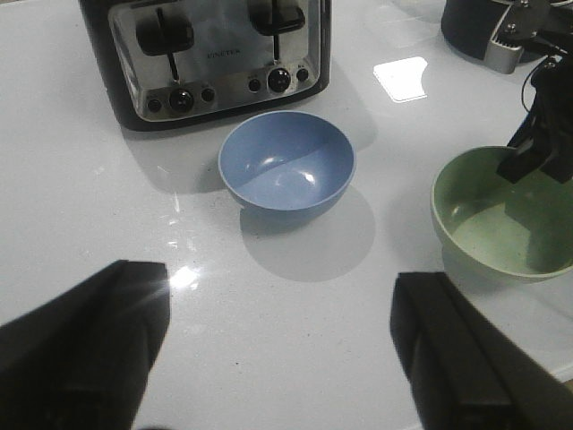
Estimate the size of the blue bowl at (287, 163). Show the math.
Physical size ≈ 13.1 cm
Edge pixels: (218, 166), (354, 166)
Apparent size = 354 - 218 = 136 px
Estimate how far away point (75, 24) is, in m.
0.700
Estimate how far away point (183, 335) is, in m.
0.376
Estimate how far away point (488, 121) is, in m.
0.543
